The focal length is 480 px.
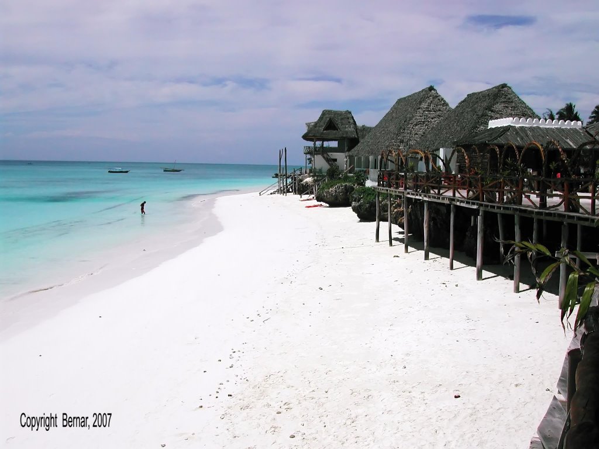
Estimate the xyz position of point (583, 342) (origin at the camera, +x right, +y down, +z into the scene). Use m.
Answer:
(1.59, 0.66, 2.71)

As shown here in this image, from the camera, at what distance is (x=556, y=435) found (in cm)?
272

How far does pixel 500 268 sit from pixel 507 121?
784cm

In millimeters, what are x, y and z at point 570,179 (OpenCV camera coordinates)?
(5408, -904, 9641)

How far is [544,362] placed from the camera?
770 cm

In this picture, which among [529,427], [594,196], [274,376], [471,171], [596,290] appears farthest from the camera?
[471,171]

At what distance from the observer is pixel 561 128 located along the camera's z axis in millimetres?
18578

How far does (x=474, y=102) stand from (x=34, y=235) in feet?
75.3

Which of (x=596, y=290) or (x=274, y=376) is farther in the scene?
(x=274, y=376)

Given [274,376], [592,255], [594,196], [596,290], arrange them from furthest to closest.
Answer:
1. [594,196]
2. [274,376]
3. [592,255]
4. [596,290]

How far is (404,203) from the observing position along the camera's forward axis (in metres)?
17.3

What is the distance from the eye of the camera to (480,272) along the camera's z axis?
12383 mm

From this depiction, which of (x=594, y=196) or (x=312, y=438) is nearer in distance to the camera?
(x=312, y=438)

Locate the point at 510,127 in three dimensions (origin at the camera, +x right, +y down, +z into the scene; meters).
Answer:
(7.74, -3.57, 17.73)

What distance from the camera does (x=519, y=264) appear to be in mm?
11188

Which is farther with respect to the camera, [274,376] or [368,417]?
[274,376]

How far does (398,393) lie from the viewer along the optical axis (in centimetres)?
710

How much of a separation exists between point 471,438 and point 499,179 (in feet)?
25.2

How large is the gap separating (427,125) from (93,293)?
75.6ft

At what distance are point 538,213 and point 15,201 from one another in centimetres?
4751

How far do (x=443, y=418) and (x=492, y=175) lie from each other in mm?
7361

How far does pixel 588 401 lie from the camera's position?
2223 millimetres

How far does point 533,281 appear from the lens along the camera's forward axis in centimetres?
1194
